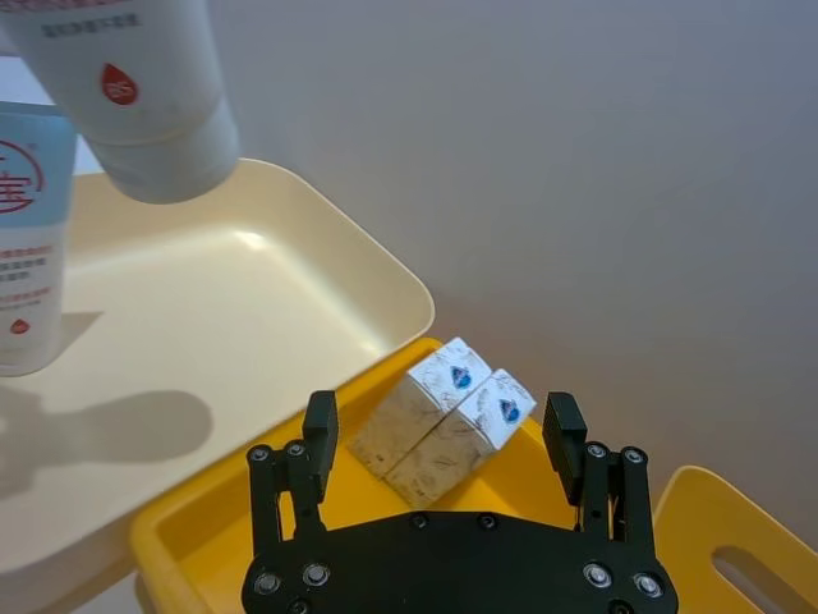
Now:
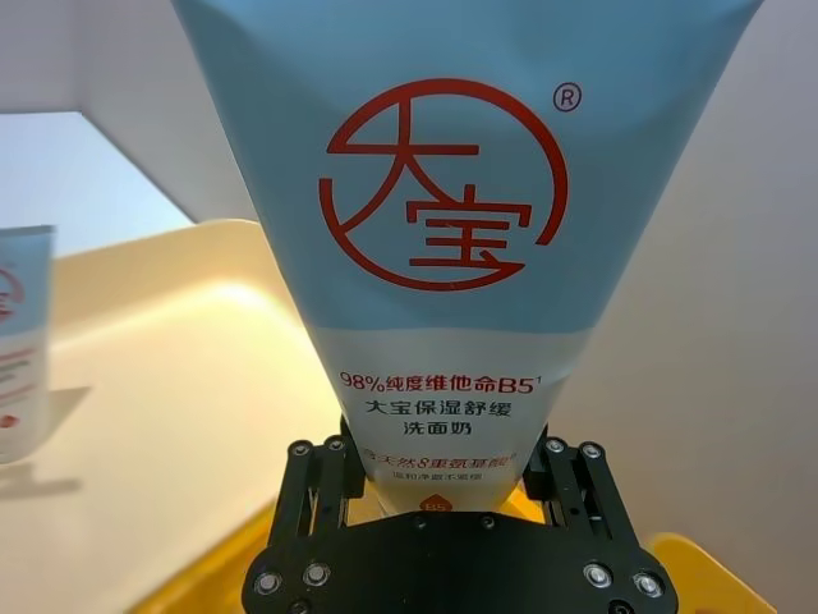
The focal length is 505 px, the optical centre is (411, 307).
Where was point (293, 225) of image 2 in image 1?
moved
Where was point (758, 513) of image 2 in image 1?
[788, 443]
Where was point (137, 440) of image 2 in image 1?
[147, 366]
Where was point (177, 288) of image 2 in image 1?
[189, 227]
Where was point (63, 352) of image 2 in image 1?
[75, 277]
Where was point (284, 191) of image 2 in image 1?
moved
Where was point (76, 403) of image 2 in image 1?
[85, 326]
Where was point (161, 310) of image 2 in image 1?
[173, 247]
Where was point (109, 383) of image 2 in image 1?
[119, 310]
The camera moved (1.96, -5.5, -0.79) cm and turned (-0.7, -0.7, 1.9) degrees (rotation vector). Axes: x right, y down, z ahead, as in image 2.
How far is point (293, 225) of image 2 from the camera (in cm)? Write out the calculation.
Match in image 1: it moved, so can't triangulate
Estimated depth ≈ 8.2 cm
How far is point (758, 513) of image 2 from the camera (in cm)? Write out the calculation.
Match in image 1: (788, 443)
Lens distortion: small
With the camera's turn undone = (788, 443) rotated by (0.7, 0.7, -1.9) degrees = (801, 425)
Shift in y = 425 - 513 = -88 px
Pixels from centre = 425 - 307 = 118 px
Depth = (focal length × move down - pixels from centre × move ahead) / shift = (505 × (-5.5) - 118 × (-0.79)) / (-88) = (-2777.5 - (-93.22)) / (-88) = -2684.28 / (-88) = 30.5 cm
